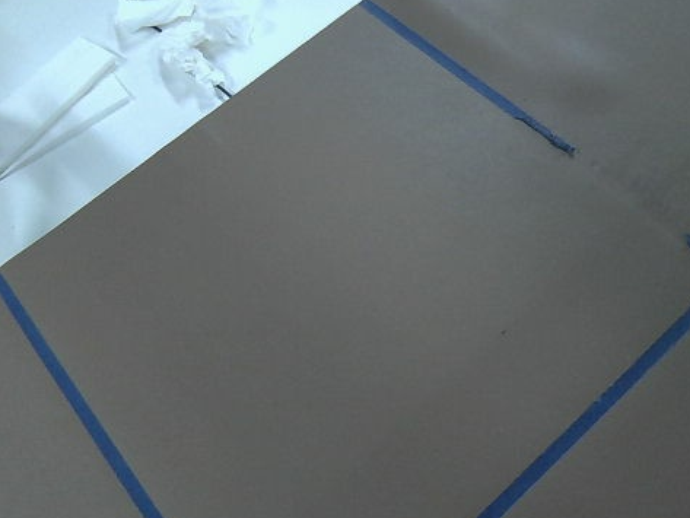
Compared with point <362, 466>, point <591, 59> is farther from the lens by 120 mm.
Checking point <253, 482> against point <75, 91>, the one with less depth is point <253, 482>.
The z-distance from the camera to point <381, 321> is 479 mm.
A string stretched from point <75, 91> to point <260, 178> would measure 381 mm.
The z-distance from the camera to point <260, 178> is 550 mm.
